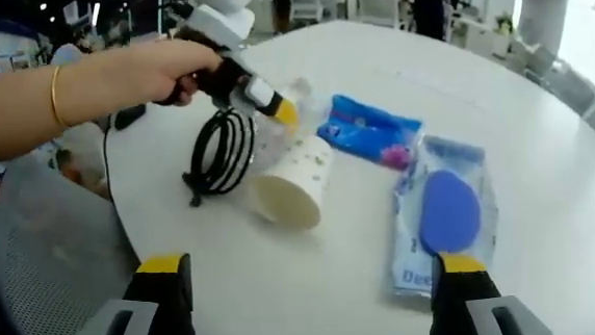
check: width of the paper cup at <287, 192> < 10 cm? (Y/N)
Y.

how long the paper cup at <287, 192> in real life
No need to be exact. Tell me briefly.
Estimated 8 cm.

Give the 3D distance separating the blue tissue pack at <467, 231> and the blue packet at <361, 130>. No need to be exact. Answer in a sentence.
That's roughly 19 cm.

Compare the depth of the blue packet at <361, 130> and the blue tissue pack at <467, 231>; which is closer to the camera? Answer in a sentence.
The nearer one is the blue tissue pack.

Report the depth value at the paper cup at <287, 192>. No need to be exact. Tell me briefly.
18 cm.

